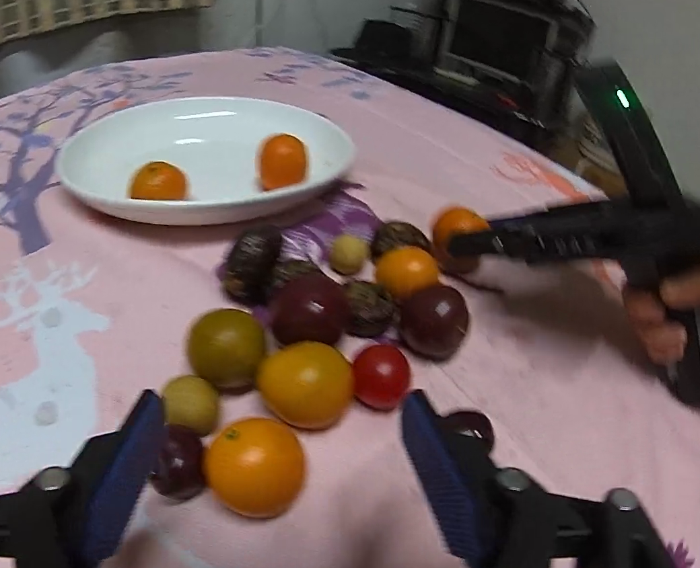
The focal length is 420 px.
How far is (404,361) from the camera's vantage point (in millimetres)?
188

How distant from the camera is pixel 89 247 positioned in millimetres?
237

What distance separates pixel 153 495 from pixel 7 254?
213 millimetres

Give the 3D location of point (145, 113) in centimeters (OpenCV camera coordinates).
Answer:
(-21.1, -18.5, 37.5)

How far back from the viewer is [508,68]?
1329 mm

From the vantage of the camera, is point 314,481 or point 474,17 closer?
point 314,481

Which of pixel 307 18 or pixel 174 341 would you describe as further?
pixel 307 18

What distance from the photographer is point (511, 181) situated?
0.42 m

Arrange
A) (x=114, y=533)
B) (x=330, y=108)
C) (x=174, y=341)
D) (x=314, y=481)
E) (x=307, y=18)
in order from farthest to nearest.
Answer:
1. (x=307, y=18)
2. (x=330, y=108)
3. (x=174, y=341)
4. (x=314, y=481)
5. (x=114, y=533)

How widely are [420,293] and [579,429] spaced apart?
0.392 ft

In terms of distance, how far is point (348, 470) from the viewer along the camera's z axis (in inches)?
6.44

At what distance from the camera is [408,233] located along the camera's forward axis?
0.28m

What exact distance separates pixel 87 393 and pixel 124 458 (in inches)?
4.53

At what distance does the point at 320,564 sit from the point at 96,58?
121.9 cm

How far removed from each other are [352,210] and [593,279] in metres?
0.21

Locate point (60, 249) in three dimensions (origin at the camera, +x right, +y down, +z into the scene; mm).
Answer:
(-196, -26, 232)

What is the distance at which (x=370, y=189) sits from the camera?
351 mm

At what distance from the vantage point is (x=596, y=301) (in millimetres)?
286

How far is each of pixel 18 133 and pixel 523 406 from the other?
0.57 metres

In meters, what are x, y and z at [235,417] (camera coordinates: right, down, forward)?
(-0.050, 0.060, 0.174)

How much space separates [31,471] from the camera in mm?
125

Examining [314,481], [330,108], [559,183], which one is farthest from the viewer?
[330,108]

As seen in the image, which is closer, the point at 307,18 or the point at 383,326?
the point at 383,326
